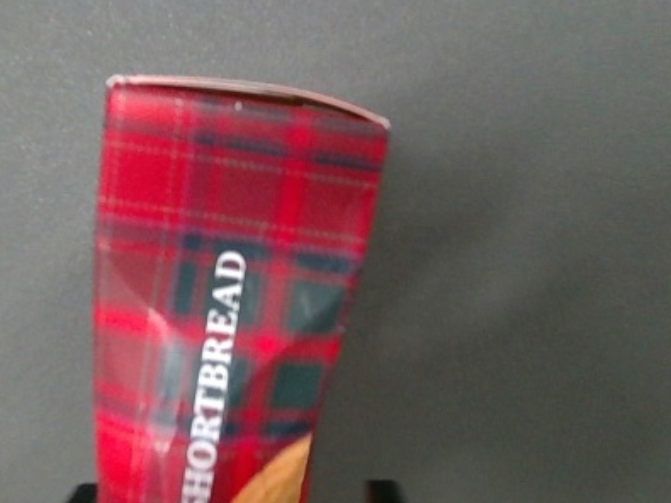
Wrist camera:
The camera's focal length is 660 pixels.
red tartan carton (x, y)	(235, 298)
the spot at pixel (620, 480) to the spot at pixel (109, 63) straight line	20.9 cm.
